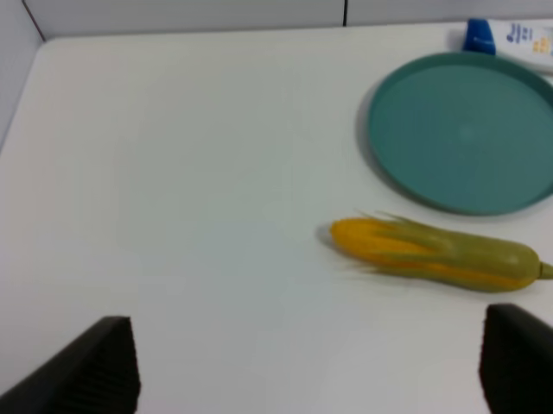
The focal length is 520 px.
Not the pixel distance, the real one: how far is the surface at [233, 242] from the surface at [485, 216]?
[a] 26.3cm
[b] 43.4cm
a
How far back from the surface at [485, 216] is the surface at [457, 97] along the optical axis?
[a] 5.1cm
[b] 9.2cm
b
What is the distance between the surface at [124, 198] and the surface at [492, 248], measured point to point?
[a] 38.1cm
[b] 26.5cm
a
